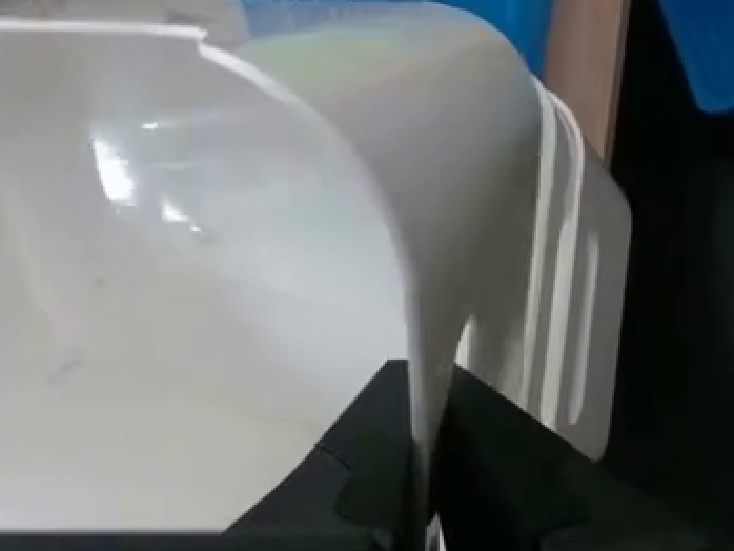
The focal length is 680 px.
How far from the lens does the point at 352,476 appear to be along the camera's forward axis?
2.68 inches

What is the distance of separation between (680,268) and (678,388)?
0.071 meters

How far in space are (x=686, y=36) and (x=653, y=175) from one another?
0.083m

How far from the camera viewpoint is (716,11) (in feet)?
1.287

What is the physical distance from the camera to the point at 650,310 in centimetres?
41.4

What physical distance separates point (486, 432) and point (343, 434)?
17mm

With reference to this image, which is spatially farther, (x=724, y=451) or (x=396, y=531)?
(x=724, y=451)

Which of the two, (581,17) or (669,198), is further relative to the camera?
(669,198)

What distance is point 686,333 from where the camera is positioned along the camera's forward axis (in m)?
0.401

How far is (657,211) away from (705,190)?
0.029m

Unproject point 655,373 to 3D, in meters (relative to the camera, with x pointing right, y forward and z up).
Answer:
(0.173, 0.410, -0.059)

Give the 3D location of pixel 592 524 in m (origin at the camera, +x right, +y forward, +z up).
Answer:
(0.019, 0.059, -0.021)

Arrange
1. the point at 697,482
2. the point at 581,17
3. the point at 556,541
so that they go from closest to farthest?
the point at 556,541 → the point at 581,17 → the point at 697,482

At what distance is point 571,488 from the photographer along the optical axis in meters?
0.066

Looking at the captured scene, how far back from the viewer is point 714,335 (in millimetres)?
393

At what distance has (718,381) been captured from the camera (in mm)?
390

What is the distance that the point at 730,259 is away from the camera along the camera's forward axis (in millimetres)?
391
